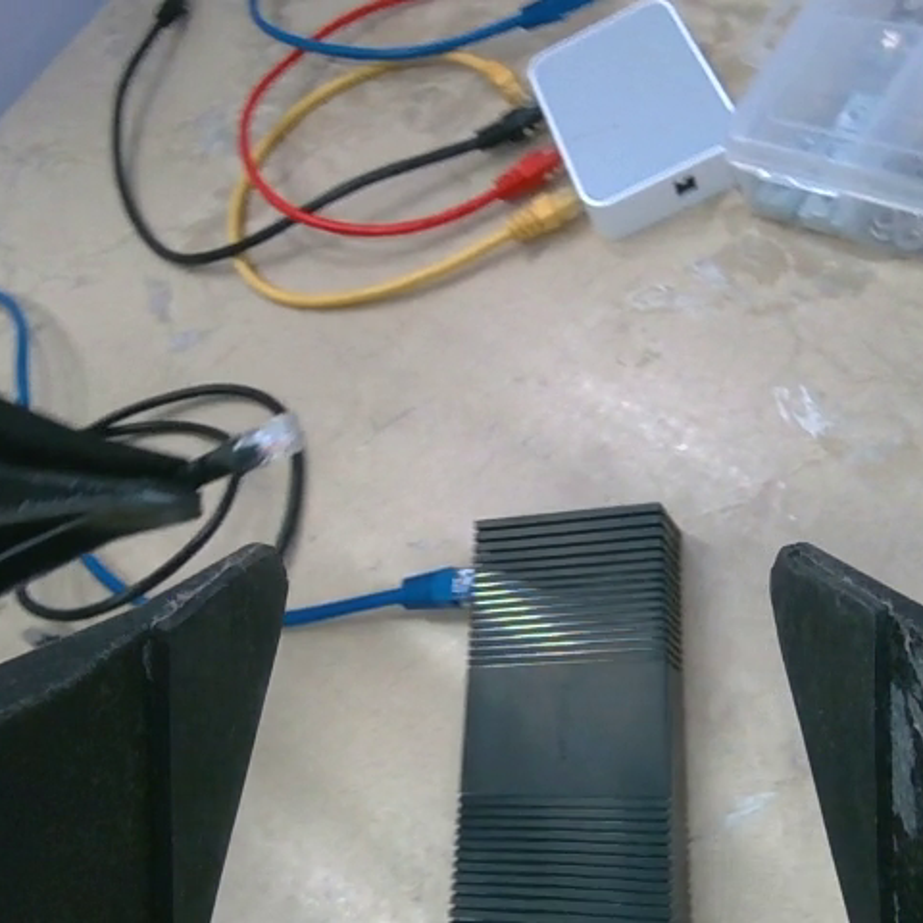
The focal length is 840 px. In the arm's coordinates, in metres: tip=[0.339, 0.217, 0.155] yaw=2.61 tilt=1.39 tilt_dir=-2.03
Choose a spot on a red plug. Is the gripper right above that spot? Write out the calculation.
Red plug: at (535, 168)
Going straight down, the gripper lands at: (668, 761)
Error right in the image ≈ -0.034 m
Error up in the image ≈ 0.253 m
Image right, in the arm's axes = (cos(yaw), sin(yaw)) = (cos(2.61), sin(2.61)) = (-0.862, 0.507)
Image up, in the arm's axes = (-sin(yaw), cos(yaw)) = (-0.507, -0.862)
Move = error right · image right + error up · image up = -0.034 · (-0.862, 0.507) + 0.253 · (-0.507, -0.862) = (-0.099, -0.235) m
Goal = tip + move = (0.339, 0.217) + (-0.099, -0.235) = (0.240, -0.018) m
Length of the move = √((-0.099)² + (-0.235)²) = 0.255 m
Lined up (within 0.02 m)? 0.255 ≥ 0.02, so no
